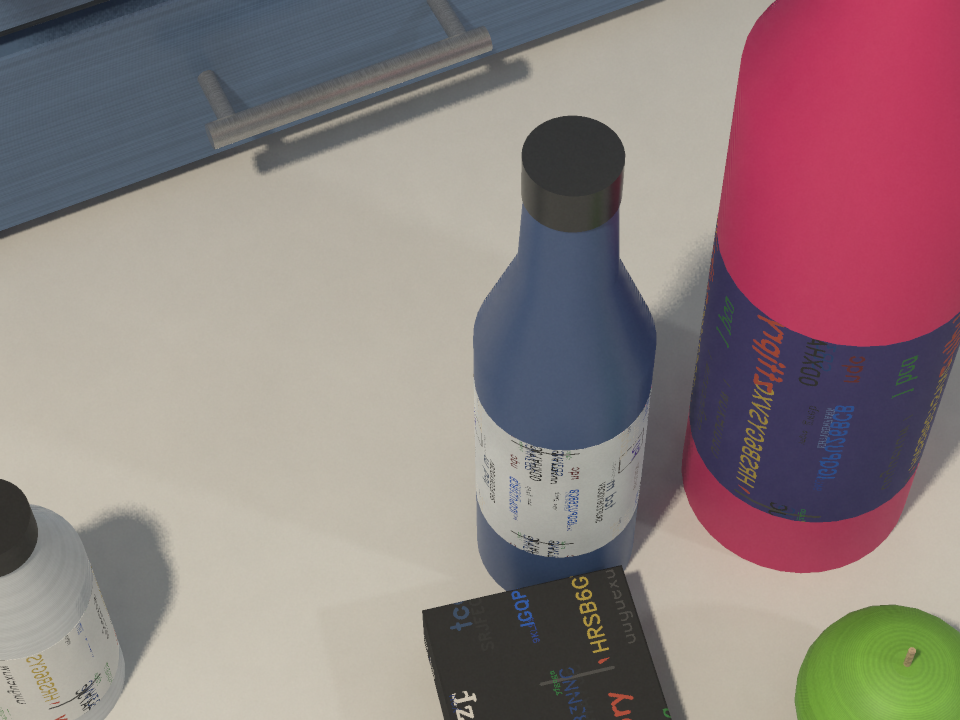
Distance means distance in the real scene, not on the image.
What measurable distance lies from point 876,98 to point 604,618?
243mm

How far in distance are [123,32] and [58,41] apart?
26mm

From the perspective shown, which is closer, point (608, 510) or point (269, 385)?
point (608, 510)

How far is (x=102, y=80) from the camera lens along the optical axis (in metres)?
0.80

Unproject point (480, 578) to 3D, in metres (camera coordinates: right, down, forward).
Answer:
(0.000, 0.083, 0.767)

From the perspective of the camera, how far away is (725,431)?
715 mm

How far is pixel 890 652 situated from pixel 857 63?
0.725 ft

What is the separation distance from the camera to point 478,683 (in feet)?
2.34

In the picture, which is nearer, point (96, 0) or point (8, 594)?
point (8, 594)

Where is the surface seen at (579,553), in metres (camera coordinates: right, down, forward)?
(0.036, 0.069, 0.726)

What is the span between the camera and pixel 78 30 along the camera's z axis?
777mm

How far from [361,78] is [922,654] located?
32.1cm

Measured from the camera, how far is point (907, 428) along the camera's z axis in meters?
0.69

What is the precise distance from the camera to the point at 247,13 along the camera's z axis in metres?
0.81

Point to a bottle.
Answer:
(562, 371)

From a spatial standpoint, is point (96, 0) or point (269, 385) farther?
point (96, 0)

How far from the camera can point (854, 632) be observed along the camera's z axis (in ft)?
2.27

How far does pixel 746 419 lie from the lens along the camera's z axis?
27.45 inches
